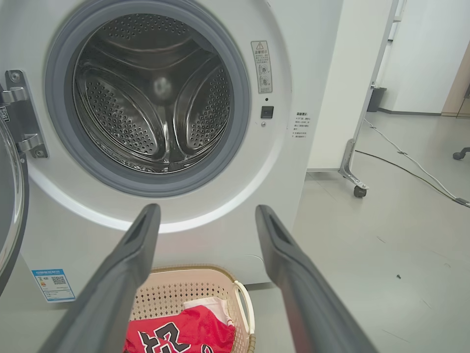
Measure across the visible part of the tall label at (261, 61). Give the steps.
Physical size ≈ 7.7 cm
Opposite edges: (258, 41), (266, 92)
Apparent size = √((266 - 258)² + (92 - 41)²) = 52 px
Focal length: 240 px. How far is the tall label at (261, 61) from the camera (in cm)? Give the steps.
Distance from the camera = focal length · physical size / apparent size = 240 · 7.7 / 52 = 35.5 cm
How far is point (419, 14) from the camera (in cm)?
211.3
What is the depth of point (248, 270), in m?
0.58
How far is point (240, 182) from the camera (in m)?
0.48
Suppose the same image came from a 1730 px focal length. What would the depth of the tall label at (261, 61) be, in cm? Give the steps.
Distance from the camera = focal length · physical size / apparent size = 1730 · 7.7 / 52 = 256.2 cm
